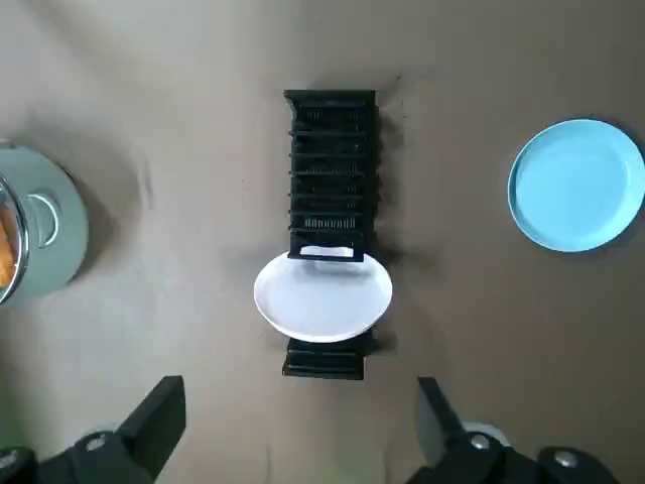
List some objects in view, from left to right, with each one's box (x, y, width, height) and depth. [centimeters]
1. orange food: [0, 224, 14, 63]; 53.2 cm
2. green pot: [0, 145, 89, 160]; 53.4 cm
3. white plate: [254, 247, 138, 96]; 53.5 cm
4. black dish rack: [282, 90, 97, 290]; 54.9 cm
5. light blue plate: [508, 119, 137, 133]; 55.8 cm

